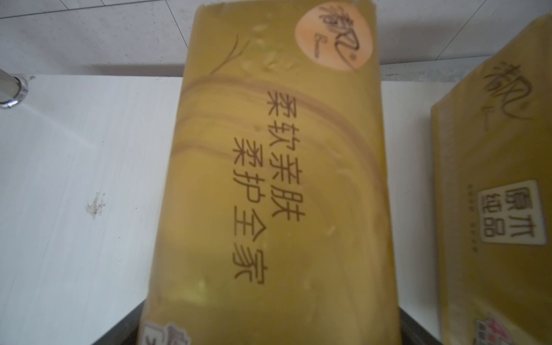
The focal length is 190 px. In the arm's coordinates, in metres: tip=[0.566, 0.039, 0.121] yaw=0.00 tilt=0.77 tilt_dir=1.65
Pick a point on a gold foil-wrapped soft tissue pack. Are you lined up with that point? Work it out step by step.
Gold foil-wrapped soft tissue pack: pixel (493, 115)
Going straight down, the gripper lands at: (272, 281)
Error right in the picture ≈ 0.107 m
Error up in the picture ≈ 0.077 m
Picture right, in the arm's axes = (cos(yaw), sin(yaw)) = (cos(0.00), sin(0.00)) = (1.000, 0.000)
Picture up, in the arm's axes = (-sin(yaw), cos(yaw)) = (0.000, 1.000)
Move = error right × picture right + error up × picture up = 0.107 × (1.000, 0.000) + 0.077 × (0.000, 1.000) = (0.107, 0.077) m
Goal = tip + move = (0.566, 0.039) + (0.107, 0.077) = (0.673, 0.116) m
Length of the move = √(0.107² + 0.077²) = 0.132 m
Lined up (within 0.02 m)? 0.132 ≥ 0.02, so no
